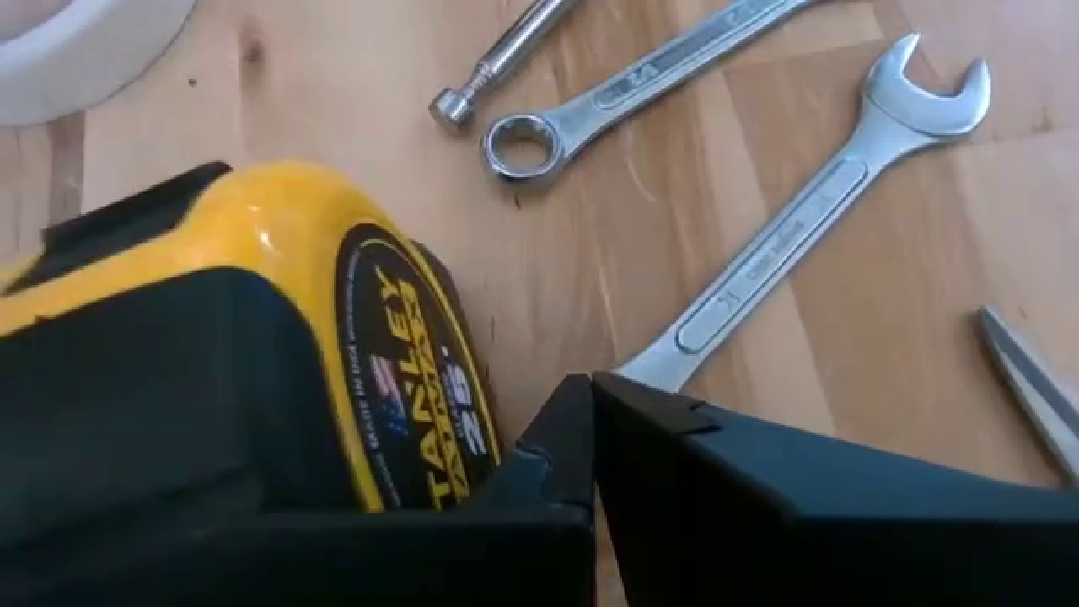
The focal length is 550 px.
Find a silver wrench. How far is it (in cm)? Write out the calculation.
Location: (563, 127)
Edge pixels: (489, 168), (762, 33)
Size in the image = √((762 - 489)² + (168 - 33)²) = 305 px
True size ≈ 8.2 cm
Depth = focal length × true size / size in the image = 550 × 8.2 / 305 = 14.8 cm
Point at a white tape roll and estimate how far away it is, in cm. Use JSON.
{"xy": [88, 51], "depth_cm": 14.4}
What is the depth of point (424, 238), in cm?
13.6
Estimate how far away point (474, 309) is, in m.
0.130
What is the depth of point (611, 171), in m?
0.137
